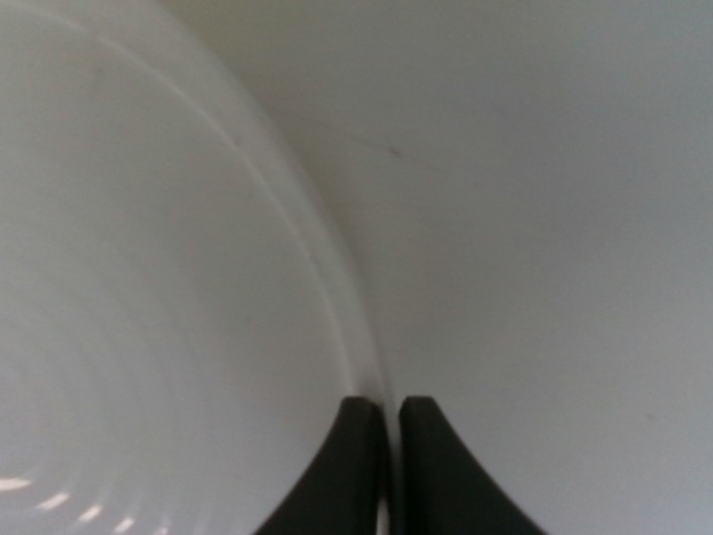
> Tell me how far into the scene the surface at (178, 492) sits, measured from the camera. [cm]
14 centimeters
> Does the surface at (33, 196) fall at a range of less than 10 centimeters from the camera? Reply YES or NO.
NO
> What's the distance from my viewpoint to the surface at (504, 401) in cm?
14 centimeters
> Could you estimate how far the surface at (202, 155) is from the camera in cm?
13 centimeters
